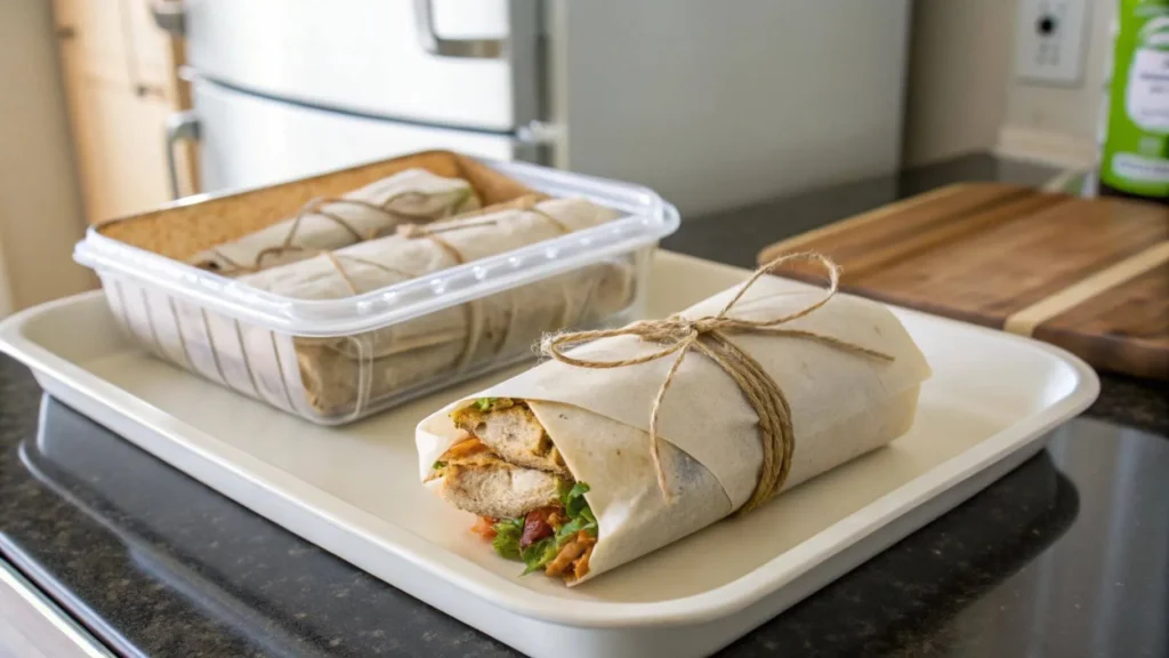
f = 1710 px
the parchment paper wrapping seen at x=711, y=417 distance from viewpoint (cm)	54
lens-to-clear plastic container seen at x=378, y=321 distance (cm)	61
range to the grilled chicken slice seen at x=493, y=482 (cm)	54
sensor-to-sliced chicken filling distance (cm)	53
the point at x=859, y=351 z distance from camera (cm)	59
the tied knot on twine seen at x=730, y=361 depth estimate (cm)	55
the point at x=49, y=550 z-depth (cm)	57
